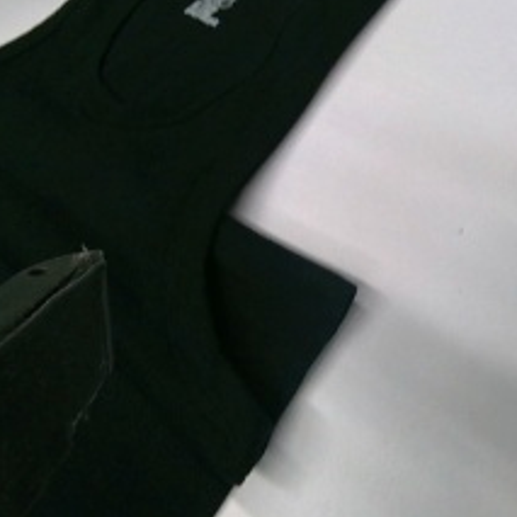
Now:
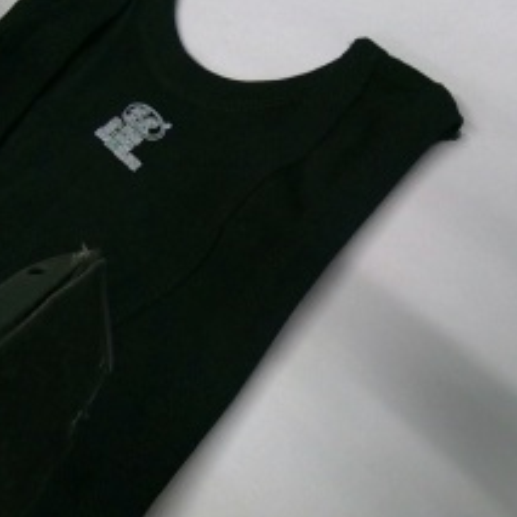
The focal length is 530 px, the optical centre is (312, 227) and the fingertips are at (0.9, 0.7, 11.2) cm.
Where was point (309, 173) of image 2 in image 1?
[330, 1]
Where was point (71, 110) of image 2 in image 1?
[166, 2]
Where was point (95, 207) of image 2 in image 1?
[190, 49]
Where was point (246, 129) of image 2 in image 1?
out of view
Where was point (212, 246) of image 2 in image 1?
[271, 51]
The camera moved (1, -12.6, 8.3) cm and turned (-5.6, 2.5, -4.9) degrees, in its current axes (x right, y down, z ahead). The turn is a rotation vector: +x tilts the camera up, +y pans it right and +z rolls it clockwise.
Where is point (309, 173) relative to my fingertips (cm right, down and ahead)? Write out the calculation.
Same point in image 1: (330, 1)
Lens distortion: small
Corrected for the turn = (330, 1) rotated by (5.6, -2.5, 4.9) degrees = (330, -61)
Disparity in y = -61 - 173 = -234 px
Pixels from centre = -61 - 227 = -288 px
Depth = (focal length * move down - pixels from centre * move ahead) / disparity = (530 * (-12.6) - (-288) * 8.3) / (-234) = (-6678 - (-2390.4)) / (-234) = -4287.6 / (-234) = 18.3 cm
Right of the camera = (x - centre x) * depth / focal length = (309 - 312) * 18.3 / 530 = -0.1 cm
Down from the camera = (y - centre y) * depth / focal length = (173 - 227) * 18.3 / 530 = -1.9 cm
Offset = (right, down, depth) - fingertips = (-0.1, -1.9, 18.3) - (0.9, 0.7, 11.2) = (-1.0, -2.6, 7.1) cm
Would the fingertips close on that exact spot? no
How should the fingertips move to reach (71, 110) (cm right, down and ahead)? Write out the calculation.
Same point in image 1: (166, 2)
Lens distortion: small
Corrected for the turn = (166, 2) rotated by (5.6, -2.5, 4.9) degrees = (156, -79)
Disparity in y = -79 - 110 = -189 px
Pixels from centre = -79 - 227 = -306 px
Depth = (focal length * move down - pixels from centre * move ahead) / disparity = (530 * (-12.6) - (-306) * 8.3) / (-189) = (-6678 - (-2539.8)) / (-189) = -4138.2 / (-189) = 21.9 cm
Right of the camera = (x - centre x) * depth / focal length = (71 - 312) * 21.9 / 530 = -10.0 cm
Down from the camera = (y - centre y) * depth / focal length = (110 - 227) * 21.9 / 530 = -4.8 cm
Offset = (right, down, depth) - fingertips = (-10.0, -4.8, 21.9) - (0.9, 0.7, 11.2) = (-10.9, -5.5, 10.7) cm
Would the fingertips close on that exact spot? no
